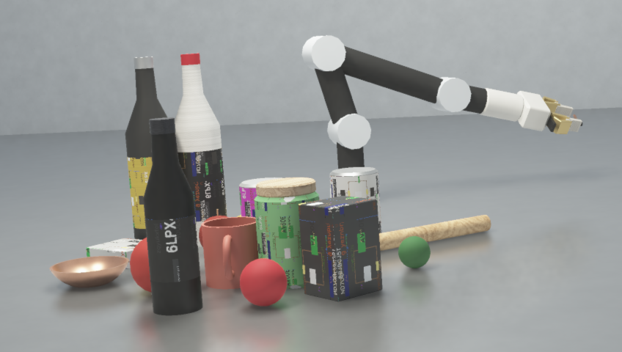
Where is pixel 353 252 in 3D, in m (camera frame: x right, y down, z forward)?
(0.051, 0.092, 1.286)

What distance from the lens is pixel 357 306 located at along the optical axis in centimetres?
125.0

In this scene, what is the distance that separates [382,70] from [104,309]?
0.84 m

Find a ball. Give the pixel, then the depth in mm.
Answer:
(263, 282), 1251 mm

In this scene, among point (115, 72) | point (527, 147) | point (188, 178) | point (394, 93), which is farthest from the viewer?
point (115, 72)

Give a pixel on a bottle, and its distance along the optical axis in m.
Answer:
[199, 144], 1.662 m

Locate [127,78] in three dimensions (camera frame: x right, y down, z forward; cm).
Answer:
(-71.9, -38.3, 418.8)

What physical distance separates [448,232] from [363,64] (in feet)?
1.55

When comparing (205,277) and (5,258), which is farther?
(5,258)

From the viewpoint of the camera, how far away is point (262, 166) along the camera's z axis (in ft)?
8.80

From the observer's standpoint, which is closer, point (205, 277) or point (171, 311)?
point (171, 311)

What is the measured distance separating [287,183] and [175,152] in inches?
6.47

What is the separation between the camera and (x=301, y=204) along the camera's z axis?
130.8cm

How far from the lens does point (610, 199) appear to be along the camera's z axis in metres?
1.86

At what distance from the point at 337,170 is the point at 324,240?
366 mm

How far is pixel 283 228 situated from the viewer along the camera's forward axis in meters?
1.34

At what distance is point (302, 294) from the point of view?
1.32m

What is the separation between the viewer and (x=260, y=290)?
4.106ft

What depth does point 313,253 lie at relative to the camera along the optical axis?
1.30 m
